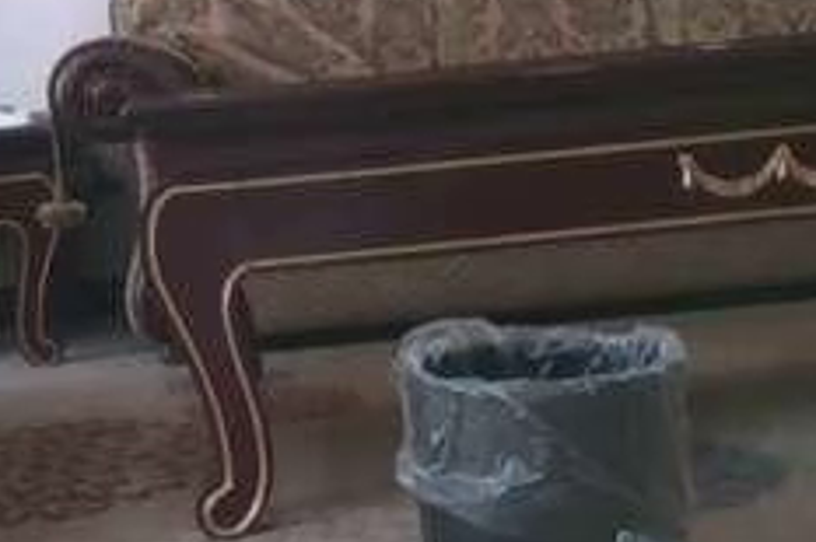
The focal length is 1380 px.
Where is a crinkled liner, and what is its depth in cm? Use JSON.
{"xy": [544, 435], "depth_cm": 101.6}
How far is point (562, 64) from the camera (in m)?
1.476
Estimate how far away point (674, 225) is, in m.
1.548
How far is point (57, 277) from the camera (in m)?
3.090
